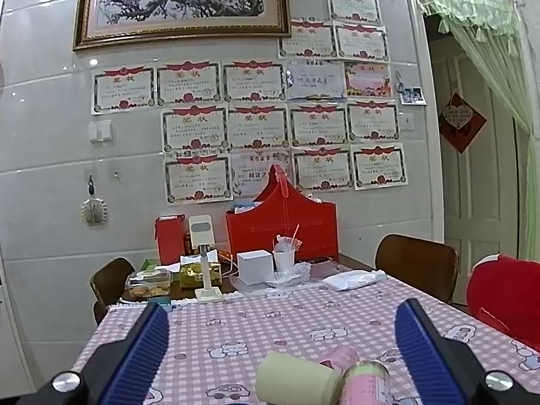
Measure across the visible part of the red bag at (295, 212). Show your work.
Physical size ≈ 42.8 cm
Edge pixels: (224, 215), (336, 211)
Size in the image = √((336 − 224)² + (215 − 211)²) = 112 px
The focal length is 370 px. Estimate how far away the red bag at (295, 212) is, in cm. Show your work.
Distance = focal length × physical size / size in the image = 370 × 42.8 / 112 = 141.4 cm
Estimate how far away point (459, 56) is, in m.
2.257
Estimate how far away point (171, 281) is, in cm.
112.3
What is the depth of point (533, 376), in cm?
44.0
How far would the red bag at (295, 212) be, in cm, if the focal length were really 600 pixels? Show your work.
Distance = focal length × physical size / size in the image = 600 × 42.8 / 112 = 229.3 cm
